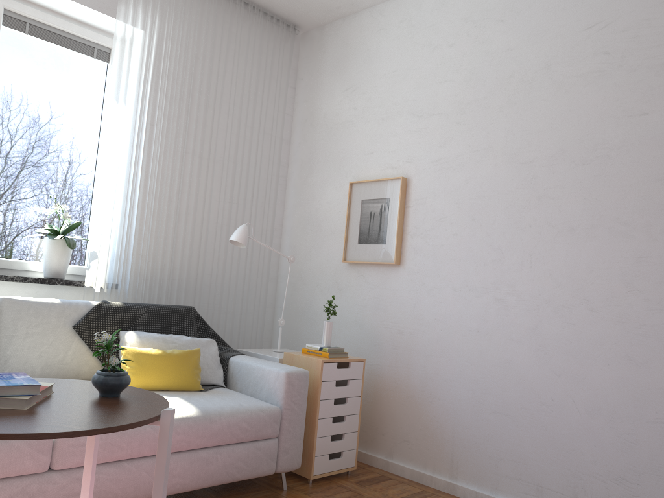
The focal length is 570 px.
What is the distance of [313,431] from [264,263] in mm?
1412

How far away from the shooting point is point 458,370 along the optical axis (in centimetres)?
308

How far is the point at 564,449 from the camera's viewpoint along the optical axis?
8.68 feet

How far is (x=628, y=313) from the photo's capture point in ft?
8.27

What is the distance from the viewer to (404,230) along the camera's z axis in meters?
3.43

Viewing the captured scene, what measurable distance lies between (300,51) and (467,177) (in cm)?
186

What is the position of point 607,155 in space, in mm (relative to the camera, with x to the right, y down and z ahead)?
(1272, -475, 2651)

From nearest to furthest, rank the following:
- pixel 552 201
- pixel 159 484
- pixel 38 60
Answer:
pixel 159 484 < pixel 552 201 < pixel 38 60

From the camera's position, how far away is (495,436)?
9.48 feet

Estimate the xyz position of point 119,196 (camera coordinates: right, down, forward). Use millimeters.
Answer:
(-1199, -355, 3247)

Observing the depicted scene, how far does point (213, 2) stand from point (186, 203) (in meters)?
1.31

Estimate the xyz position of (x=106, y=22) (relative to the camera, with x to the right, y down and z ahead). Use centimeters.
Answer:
(-132, -138, 335)

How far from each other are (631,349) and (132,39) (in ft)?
10.00

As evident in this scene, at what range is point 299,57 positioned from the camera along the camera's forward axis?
4.30m

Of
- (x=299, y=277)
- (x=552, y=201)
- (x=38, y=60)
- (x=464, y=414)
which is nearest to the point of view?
(x=552, y=201)

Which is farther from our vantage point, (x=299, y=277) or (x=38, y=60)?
(x=299, y=277)

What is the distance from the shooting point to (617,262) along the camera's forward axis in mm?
2571

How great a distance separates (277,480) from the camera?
2989 mm

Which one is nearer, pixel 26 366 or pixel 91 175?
pixel 26 366

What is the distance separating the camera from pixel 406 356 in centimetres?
332

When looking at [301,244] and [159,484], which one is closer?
[159,484]

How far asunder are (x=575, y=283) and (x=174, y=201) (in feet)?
7.54

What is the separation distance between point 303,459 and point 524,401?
1156 mm
